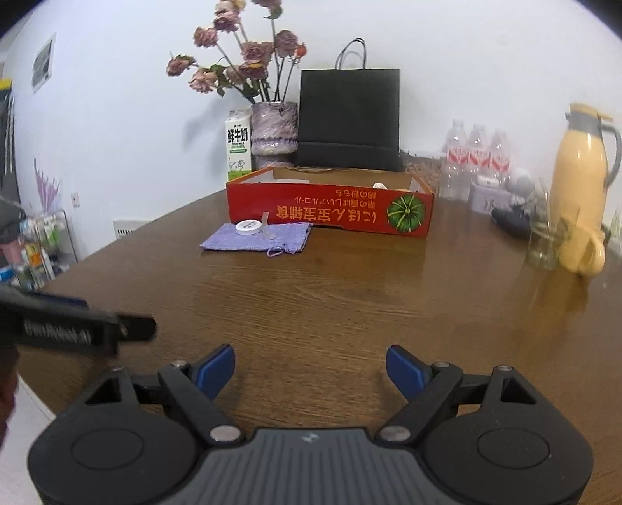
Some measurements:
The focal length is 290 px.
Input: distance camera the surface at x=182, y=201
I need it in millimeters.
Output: Roughly 960 mm from the viewpoint.
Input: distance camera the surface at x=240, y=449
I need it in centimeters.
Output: That's 5.0 cm.
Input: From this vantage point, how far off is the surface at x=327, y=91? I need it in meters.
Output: Depth: 0.582 m.
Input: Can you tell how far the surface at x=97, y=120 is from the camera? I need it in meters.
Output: It's roughly 0.881 m from the lens.
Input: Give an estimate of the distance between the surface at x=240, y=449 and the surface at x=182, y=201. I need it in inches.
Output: Just about 42.1 in.
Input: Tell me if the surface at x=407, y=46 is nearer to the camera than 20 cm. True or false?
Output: false
